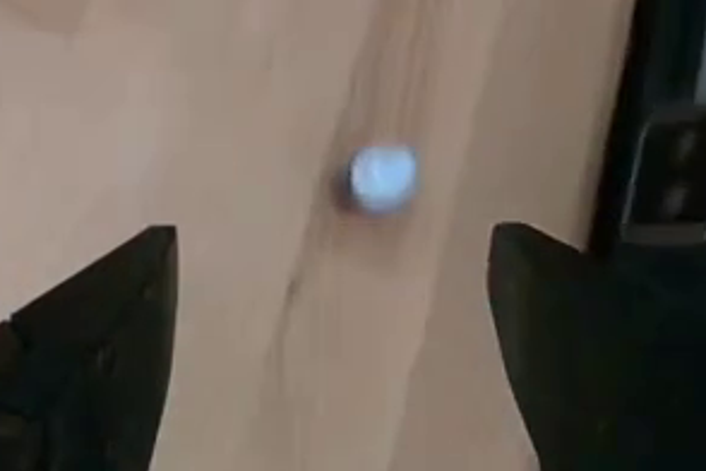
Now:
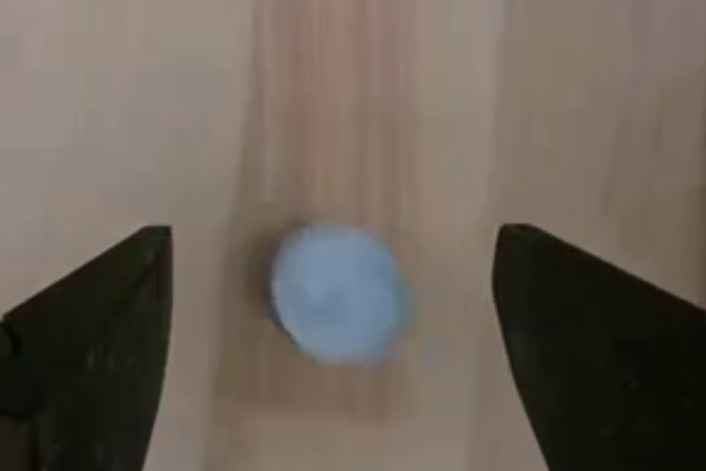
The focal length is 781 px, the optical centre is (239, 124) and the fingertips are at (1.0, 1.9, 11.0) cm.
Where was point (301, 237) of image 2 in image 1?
[368, 151]
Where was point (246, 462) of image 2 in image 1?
[315, 278]
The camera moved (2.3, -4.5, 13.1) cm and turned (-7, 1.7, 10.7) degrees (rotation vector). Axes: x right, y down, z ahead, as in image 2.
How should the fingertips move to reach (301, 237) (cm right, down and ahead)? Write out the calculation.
Same point in image 1: (368, 151)
Lens distortion: small
Without the rotation = (368, 151) rotated by (7, -1.7, -10.7) degrees = (339, 34)
Disparity in y = 34 - 237 = -203 px
Pixels from centre = 34 - 124 = -90 px
Depth = (focal length * move down - pixels from centre * move ahead) / disparity = (781 * (-4.5) - (-90) * 13.1) / (-203) = (-3514.5 - (-1179)) / (-203) = -2335.5 / (-203) = 11.5 cm
Right of the camera = (x - centre x) * depth / focal length = (301 - 239) * 11.5 / 781 = 0.9 cm
Down from the camera = (y - centre y) * depth / focal length = (237 - 124) * 11.5 / 781 = 1.7 cm
Offset = (right, down, depth) - fingertips = (0.9, 1.7, 11.5) - (1.0, 1.9, 11.0) = (-0.1, -0.2, 0.5) cm
Between the fingers? maybe
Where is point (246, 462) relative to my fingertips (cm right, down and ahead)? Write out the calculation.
Same point in image 1: (315, 278)
Lens distortion: small
Without the rotation = (315, 278) rotated by (7, -1.7, -10.7) degrees = (309, 167)
Disparity in y = 167 - 462 = -295 px
Pixels from centre = 167 - 124 = 43 px
Depth = (focal length * move down - pixels from centre * move ahead) / disparity = (781 * (-4.5) - 43 * 13.1) / (-295) = (-3514.5 - 563.3) / (-295) = -4077.8 / (-295) = 13.8 cm
Right of the camera = (x - centre x) * depth / focal length = (246 - 239) * 13.8 / 781 = 0.1 cm
Down from the camera = (y - centre y) * depth / focal length = (462 - 124) * 13.8 / 781 = 6.0 cm
Offset = (right, down, depth) - fingertips = (0.1, 6.0, 13.8) - (1.0, 1.9, 11.0) = (-0.9, 4.1, 2.8) cm
Between the fingers? no
